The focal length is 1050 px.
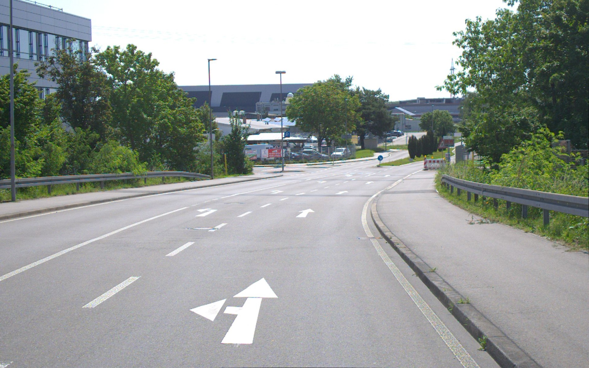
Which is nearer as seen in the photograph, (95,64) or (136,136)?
(95,64)

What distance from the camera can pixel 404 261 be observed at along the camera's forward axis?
15.6 m

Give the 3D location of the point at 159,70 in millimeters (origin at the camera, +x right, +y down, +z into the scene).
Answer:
(-8085, -6674, 64034)

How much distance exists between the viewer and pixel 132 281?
13.0m

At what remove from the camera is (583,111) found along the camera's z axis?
36669 mm

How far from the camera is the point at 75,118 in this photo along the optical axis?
179ft

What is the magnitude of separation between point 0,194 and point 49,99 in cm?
1012

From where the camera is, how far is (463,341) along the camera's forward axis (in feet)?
28.9

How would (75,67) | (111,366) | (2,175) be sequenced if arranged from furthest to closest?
(75,67)
(2,175)
(111,366)

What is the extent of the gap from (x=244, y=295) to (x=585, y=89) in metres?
23.3

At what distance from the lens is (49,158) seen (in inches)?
1698

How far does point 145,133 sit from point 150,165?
11.6 m

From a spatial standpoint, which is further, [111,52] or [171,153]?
[171,153]

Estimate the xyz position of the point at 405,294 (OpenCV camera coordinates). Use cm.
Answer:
(127, 128, 1188)

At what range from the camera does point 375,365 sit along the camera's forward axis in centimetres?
782

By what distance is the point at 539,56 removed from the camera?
37.9 metres

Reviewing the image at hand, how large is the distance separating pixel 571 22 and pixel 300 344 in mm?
26623

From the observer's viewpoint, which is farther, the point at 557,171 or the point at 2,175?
the point at 2,175

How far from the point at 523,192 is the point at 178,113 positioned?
4524 cm

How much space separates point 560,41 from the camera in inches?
1292

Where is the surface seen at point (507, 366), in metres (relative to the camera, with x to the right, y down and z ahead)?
(1.58, 1.37, 7.75)

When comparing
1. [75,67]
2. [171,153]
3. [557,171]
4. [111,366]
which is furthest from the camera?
[171,153]

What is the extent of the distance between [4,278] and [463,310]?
609cm
